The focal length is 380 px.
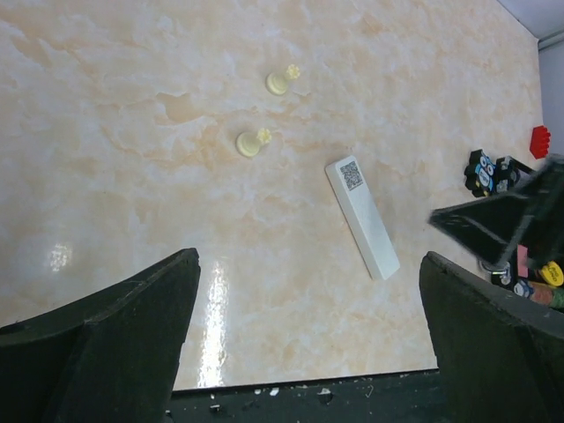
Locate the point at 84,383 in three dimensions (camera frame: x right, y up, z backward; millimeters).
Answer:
(-39, -34, -77)

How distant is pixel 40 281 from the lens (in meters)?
0.280

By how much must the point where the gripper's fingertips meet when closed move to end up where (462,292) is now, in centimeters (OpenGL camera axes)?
(4.1, -0.3, 4.5)

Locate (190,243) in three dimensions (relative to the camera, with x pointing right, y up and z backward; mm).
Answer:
(-80, -29, -342)

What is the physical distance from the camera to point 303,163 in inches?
16.60

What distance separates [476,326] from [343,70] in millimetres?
433

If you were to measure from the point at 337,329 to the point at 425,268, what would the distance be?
30.0 cm

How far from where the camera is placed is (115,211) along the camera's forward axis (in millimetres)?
312

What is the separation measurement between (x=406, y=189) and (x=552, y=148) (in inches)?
22.28

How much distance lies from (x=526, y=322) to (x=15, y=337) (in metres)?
0.098

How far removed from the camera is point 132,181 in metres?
0.322

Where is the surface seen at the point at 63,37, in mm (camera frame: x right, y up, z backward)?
(-171, 137, -308)

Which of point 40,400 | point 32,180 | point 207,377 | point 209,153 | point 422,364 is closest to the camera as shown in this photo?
point 40,400

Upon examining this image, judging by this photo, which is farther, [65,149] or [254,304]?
[254,304]

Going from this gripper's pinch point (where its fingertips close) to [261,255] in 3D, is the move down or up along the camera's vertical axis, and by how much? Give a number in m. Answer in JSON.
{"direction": "down", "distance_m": 0.024}

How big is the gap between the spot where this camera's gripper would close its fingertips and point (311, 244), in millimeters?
266

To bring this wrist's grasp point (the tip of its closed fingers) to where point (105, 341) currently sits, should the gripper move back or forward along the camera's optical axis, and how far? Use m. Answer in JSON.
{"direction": "back", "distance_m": 0.064}

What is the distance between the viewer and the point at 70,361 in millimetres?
73

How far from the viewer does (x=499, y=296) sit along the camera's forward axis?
0.306 ft

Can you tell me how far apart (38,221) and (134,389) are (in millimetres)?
234

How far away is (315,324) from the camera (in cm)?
40.2

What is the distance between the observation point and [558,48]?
861 mm

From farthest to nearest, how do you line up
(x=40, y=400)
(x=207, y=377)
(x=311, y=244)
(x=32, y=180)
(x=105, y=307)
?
(x=311, y=244), (x=207, y=377), (x=32, y=180), (x=105, y=307), (x=40, y=400)

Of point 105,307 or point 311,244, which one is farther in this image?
point 311,244

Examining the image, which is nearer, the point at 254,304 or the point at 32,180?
the point at 32,180

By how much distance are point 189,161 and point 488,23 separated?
2.256 ft

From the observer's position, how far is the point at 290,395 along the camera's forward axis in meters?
0.372
